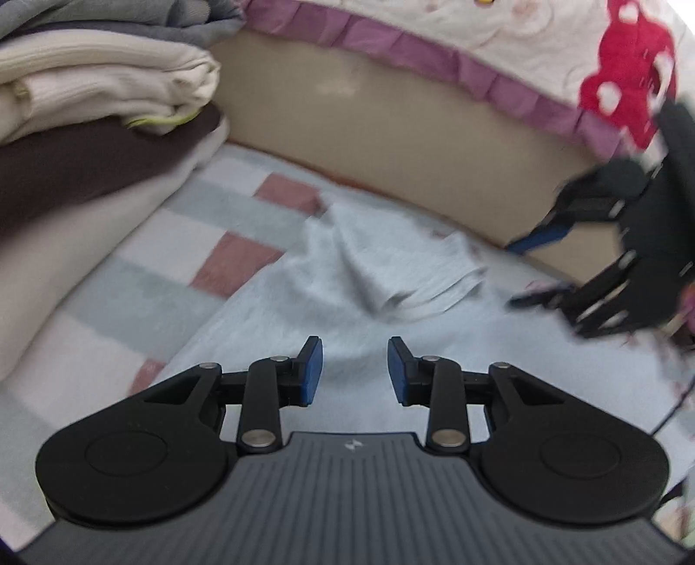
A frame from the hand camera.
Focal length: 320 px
In the comparison between the point at column 120, row 89 and the point at column 139, row 162, the closer to the camera is the point at column 120, row 89.
The camera's distance to the point at column 546, row 188 comes out to 37.4 cm.
The point at column 168, row 415 lies at roughly 6.3 cm from the camera.
The Euclidean distance from the point at column 139, row 162 to the point at column 120, row 89 measures 6.3 cm.
The camera is separated from the point at column 611, row 349 by 36.3 cm.
The depth of the point at column 568, row 236 is 41.2 cm.
Looking through the camera, the point at column 566, row 267 is about 44.5 cm away.
